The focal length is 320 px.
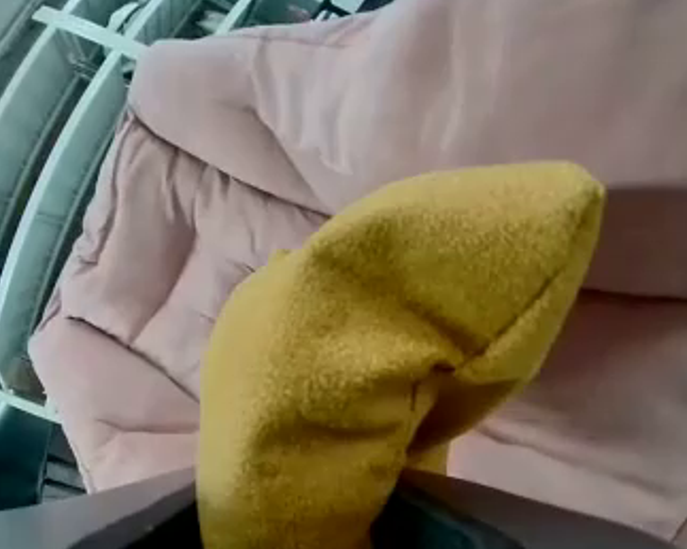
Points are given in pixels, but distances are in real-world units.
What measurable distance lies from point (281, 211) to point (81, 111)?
5.449 feet

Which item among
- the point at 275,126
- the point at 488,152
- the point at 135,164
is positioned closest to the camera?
the point at 488,152

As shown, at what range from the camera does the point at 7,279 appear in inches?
44.07

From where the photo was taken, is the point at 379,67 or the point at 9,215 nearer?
the point at 379,67

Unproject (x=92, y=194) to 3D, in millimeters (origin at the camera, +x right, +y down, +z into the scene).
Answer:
(-1704, -599, 1827)

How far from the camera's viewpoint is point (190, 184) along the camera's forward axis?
477 millimetres

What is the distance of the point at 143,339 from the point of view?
1.579 feet

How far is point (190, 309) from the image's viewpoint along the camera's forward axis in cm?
48.4

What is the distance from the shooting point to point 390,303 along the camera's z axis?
0.07m

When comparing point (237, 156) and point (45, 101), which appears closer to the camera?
point (237, 156)

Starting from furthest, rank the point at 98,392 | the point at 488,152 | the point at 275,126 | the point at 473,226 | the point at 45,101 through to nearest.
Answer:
the point at 45,101, the point at 98,392, the point at 275,126, the point at 488,152, the point at 473,226

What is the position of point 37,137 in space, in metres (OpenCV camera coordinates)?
(-2.021, -1.009, 1.556)

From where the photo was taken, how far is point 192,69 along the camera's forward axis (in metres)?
0.37

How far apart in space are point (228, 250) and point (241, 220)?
52mm

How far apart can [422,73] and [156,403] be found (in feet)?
1.73

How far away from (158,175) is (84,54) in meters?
2.32

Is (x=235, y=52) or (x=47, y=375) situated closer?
(x=235, y=52)

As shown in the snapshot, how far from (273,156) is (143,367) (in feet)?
1.31

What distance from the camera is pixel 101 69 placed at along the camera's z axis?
1286 mm

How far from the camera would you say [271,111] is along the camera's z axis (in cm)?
32.0

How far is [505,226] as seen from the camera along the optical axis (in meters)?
0.07

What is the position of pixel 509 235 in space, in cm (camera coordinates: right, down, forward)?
(3.6, -0.9, 6.7)

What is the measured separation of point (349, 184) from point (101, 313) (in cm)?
49.8
